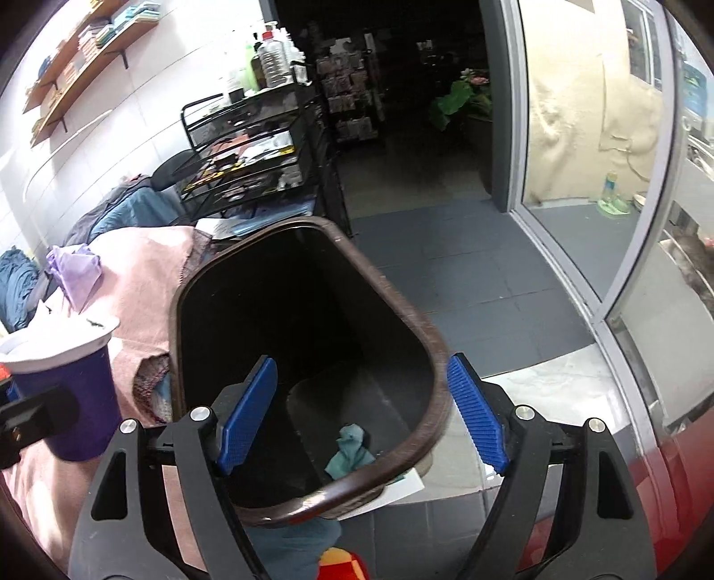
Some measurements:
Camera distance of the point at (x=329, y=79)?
232.3 cm
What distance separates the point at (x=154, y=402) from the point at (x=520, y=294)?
112.2 cm
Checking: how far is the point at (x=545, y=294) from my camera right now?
91.8 cm
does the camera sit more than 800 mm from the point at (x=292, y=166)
No
